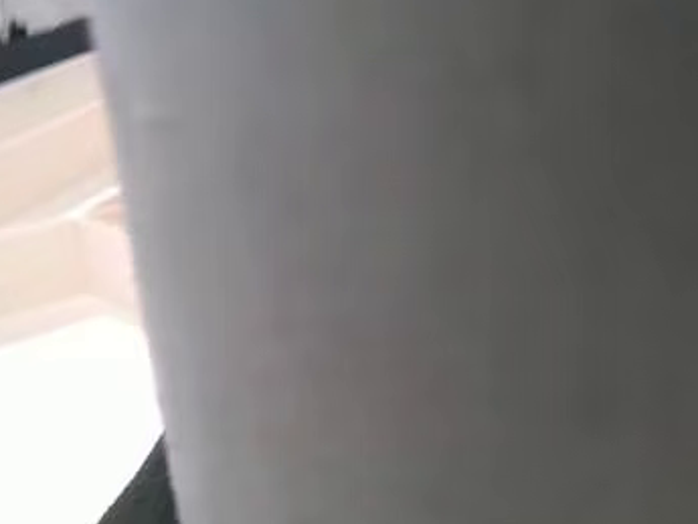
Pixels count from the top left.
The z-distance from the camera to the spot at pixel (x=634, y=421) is forty-seven millimetres.
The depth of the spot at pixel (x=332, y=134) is forty-five millimetres.
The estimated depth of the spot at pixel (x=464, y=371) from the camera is forty-eight millimetres.
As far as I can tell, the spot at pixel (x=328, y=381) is fifty millimetres from the camera.
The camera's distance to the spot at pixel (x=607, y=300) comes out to forty-five millimetres.
